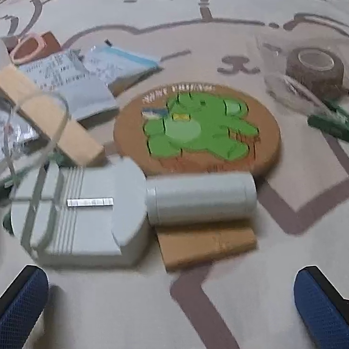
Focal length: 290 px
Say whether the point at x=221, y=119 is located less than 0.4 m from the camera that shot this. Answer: yes
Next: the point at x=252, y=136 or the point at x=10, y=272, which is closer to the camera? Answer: point at x=10, y=272
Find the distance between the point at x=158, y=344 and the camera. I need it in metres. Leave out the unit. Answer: 0.098
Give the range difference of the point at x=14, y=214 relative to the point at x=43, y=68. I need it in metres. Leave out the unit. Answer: -0.071
